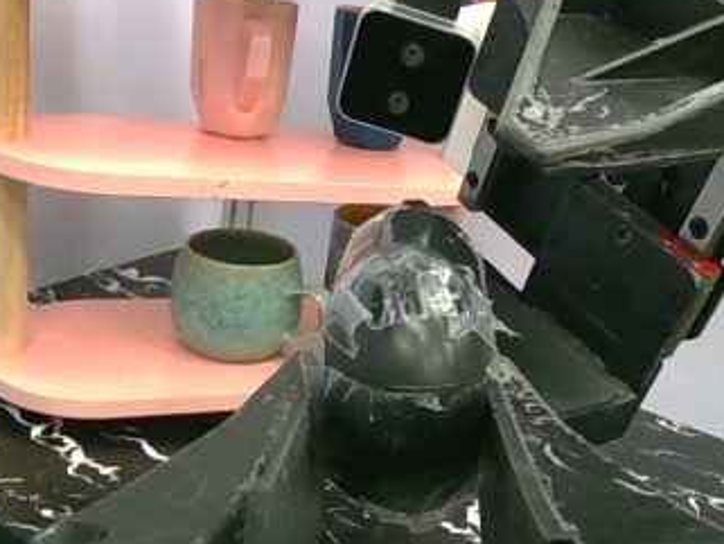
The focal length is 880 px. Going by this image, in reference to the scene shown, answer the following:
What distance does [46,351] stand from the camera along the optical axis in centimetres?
68.7

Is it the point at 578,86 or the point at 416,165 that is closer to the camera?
the point at 578,86

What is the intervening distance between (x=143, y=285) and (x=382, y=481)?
833 millimetres

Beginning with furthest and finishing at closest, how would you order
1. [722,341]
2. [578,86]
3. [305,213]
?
[305,213] → [722,341] → [578,86]

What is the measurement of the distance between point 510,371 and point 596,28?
0.371ft

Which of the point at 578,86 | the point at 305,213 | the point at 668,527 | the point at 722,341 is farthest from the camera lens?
the point at 305,213

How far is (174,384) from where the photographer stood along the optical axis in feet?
2.186

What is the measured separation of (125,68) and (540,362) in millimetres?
748

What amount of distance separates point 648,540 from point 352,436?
4.8 cm

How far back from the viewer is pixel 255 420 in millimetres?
111

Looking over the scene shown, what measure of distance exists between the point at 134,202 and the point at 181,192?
1.216 feet

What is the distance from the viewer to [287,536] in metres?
0.075

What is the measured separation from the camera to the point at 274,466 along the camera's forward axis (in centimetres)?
9.5

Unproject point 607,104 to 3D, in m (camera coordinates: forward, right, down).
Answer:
(0.166, 0.047, -0.032)

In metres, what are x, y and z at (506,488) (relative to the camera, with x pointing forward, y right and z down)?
(0.088, 0.015, 0.022)

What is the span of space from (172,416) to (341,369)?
58.9 centimetres

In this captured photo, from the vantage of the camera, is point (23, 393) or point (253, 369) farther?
point (253, 369)

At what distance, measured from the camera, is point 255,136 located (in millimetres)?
726

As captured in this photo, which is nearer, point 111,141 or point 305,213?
point 111,141

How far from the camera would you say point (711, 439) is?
76.1 cm

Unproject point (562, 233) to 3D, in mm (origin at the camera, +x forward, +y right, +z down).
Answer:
(249, 58, -11)

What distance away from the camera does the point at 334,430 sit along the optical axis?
0.372 feet

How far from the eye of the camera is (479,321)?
119 mm
